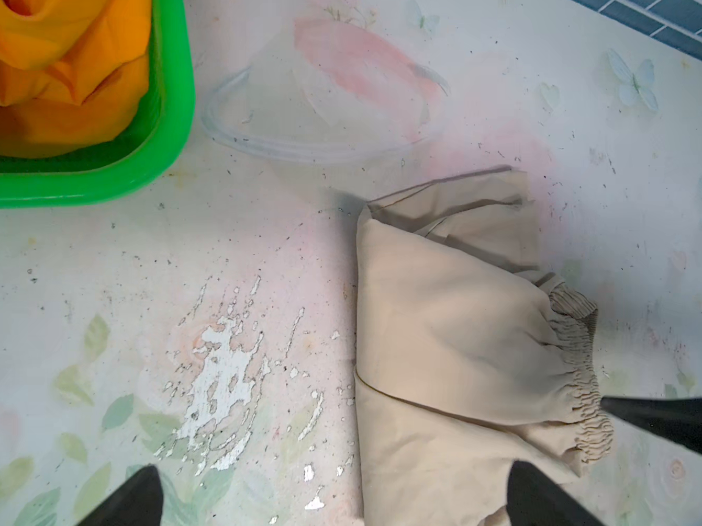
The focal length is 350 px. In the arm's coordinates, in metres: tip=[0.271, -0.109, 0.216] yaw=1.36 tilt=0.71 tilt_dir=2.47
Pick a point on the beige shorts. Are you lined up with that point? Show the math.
Beige shorts: pixel (442, 339)
Spot straight below the gripper: (238, 382)
Gap right in the image ≈ 0.152 m
Gap up in the image ≈ 0.030 m
Image right, in the arm's axes = (cos(yaw), sin(yaw)) = (cos(1.36), sin(1.36)) = (0.209, 0.978)
Image up, in the arm's axes = (-sin(yaw), cos(yaw)) = (-0.978, 0.209)
Move = gap right * image right + gap up * image up = 0.152 * (0.209, 0.978) + 0.030 * (-0.978, 0.209) = (0.002, 0.155) m
New position = tip + move = (0.271, -0.109) + (0.002, 0.155) = (0.273, 0.046) m
Distance to move = sqrt(0.002^2 + 0.155^2) = 0.155 m
Lined up (within 0.02 m)? 0.155 >= 0.02, so no
